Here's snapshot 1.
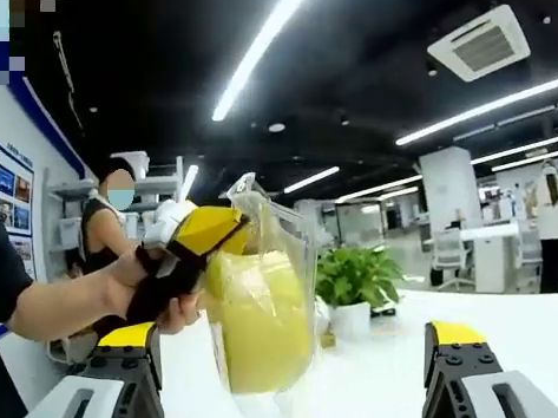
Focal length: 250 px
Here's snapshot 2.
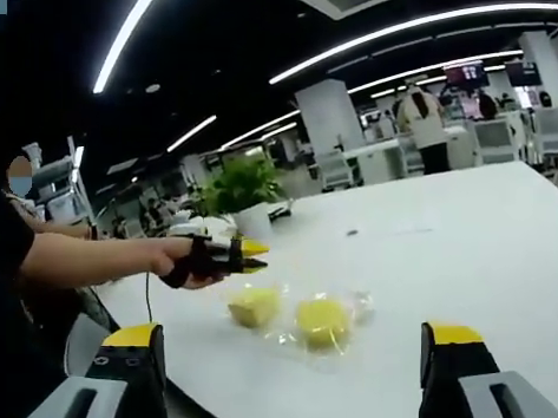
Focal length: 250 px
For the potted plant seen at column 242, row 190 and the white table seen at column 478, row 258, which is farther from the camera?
The potted plant.

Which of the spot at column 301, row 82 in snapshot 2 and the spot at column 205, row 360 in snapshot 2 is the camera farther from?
The spot at column 301, row 82 in snapshot 2.

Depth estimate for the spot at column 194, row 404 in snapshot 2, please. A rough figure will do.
1ft.

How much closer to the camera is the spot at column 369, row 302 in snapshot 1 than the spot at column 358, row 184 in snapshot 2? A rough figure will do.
9ft.

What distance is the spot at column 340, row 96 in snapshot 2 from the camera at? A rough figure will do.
17ft.

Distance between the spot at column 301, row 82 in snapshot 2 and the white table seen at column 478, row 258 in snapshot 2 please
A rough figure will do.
18ft.

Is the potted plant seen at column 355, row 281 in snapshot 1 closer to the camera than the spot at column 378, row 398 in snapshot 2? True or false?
False.

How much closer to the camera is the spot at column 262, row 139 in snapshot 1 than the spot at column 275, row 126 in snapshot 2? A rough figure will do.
5ft.

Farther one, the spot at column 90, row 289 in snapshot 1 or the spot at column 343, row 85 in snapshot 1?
The spot at column 343, row 85 in snapshot 1.

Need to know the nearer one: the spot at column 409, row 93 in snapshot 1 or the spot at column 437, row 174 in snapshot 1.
The spot at column 409, row 93 in snapshot 1.

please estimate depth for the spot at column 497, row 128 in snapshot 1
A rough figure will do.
11ft.

